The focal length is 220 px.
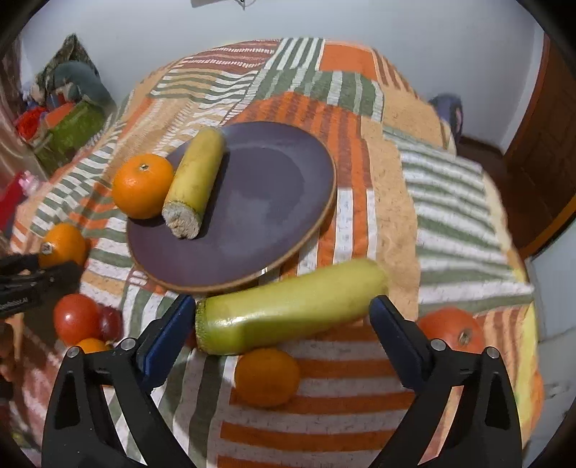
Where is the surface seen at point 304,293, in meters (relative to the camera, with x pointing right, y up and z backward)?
(0.012, -0.027, -0.110)

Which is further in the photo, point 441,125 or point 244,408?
point 441,125

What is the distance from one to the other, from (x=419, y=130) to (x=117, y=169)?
0.448 metres

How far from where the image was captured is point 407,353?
6.6 cm

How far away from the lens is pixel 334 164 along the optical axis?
165 millimetres

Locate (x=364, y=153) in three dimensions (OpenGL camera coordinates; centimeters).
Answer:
(8.2, 8.4, -19.7)

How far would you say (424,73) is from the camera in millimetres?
815

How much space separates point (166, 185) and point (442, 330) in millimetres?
216

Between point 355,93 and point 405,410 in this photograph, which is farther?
point 355,93

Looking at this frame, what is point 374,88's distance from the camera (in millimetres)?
277

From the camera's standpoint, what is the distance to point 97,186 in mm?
210

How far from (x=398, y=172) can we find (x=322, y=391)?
0.621ft

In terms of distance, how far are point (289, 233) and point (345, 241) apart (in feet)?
0.128

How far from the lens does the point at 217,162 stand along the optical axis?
0.183 metres

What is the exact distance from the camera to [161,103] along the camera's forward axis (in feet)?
0.950

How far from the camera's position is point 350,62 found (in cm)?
32.6
